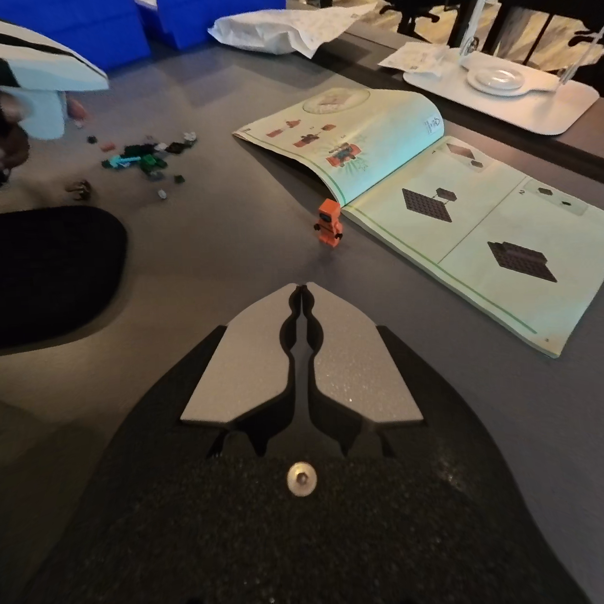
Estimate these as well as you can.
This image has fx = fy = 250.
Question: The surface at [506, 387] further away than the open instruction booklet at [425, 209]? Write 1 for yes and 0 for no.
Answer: 0

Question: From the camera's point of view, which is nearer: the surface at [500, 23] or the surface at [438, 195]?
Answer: surface at [438, 195]

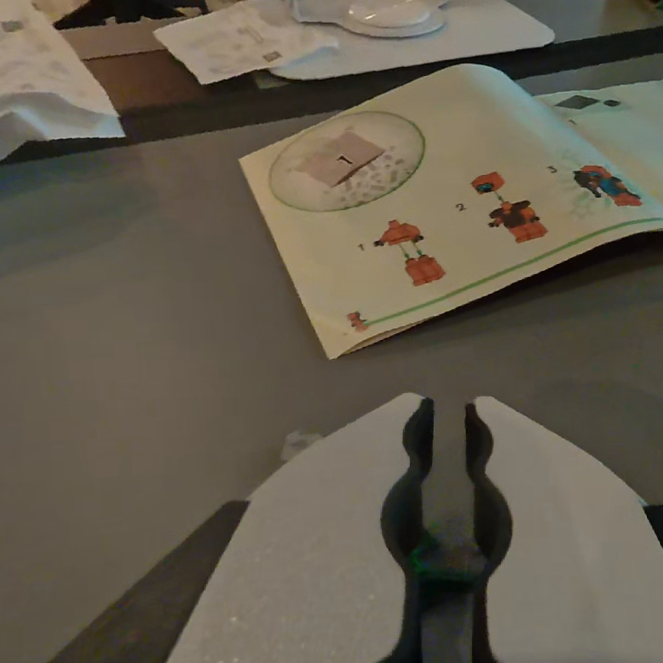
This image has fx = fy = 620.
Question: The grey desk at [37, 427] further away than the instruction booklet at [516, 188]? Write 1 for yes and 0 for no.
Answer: 0

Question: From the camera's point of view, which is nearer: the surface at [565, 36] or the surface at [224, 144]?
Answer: surface at [224, 144]

